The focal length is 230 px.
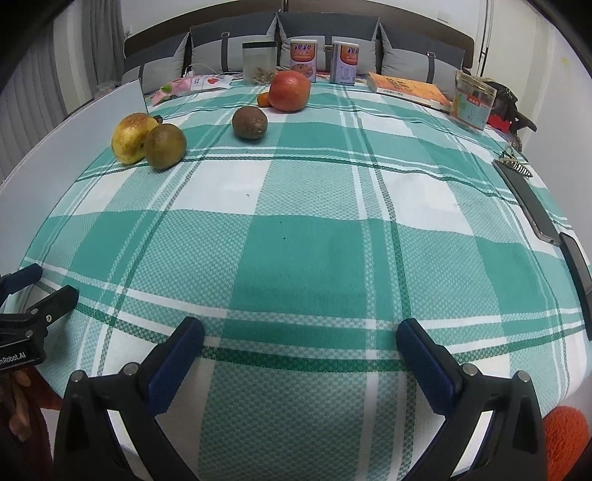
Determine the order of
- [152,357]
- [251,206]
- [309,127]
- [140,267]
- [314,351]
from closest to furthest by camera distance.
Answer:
[152,357] < [314,351] < [140,267] < [251,206] < [309,127]

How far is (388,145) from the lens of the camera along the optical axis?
0.23 meters

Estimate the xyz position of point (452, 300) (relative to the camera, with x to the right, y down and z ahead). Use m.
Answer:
(0.097, 0.029, 0.118)

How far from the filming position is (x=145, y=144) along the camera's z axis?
0.582 ft

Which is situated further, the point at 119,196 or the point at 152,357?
the point at 119,196

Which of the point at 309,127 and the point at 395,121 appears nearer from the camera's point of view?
the point at 309,127

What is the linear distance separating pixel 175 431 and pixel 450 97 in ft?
5.43

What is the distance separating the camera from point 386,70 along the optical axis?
91.8cm

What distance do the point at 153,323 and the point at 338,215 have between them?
14.0cm

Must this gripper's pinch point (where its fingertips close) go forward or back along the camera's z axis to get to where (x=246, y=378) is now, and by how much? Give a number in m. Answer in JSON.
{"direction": "back", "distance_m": 0.035}

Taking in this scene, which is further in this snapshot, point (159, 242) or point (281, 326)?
point (159, 242)

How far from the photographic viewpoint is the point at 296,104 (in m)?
0.27

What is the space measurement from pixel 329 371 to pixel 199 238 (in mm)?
116

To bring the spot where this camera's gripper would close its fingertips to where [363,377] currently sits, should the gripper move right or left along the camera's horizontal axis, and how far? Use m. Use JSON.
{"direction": "right", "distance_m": 0.030}

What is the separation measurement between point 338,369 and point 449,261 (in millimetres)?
108

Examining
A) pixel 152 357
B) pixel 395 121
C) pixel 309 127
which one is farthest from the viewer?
pixel 395 121

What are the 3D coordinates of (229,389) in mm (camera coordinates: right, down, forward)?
(-32, 63, 91)

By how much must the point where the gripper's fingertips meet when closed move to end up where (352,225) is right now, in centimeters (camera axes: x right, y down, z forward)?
(3.6, -5.6, 2.3)

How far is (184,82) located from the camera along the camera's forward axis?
0.40 m

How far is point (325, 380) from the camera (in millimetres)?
94

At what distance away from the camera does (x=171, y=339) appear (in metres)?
0.08

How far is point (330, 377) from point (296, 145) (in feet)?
0.71

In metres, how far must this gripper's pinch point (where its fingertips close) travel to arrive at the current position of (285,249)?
0.04

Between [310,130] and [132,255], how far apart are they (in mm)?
232

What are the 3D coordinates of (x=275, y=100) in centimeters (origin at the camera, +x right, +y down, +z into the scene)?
(-3.4, -22.0, 27.0)

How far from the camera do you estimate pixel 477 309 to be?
0.372 ft

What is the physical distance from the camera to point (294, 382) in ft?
0.31
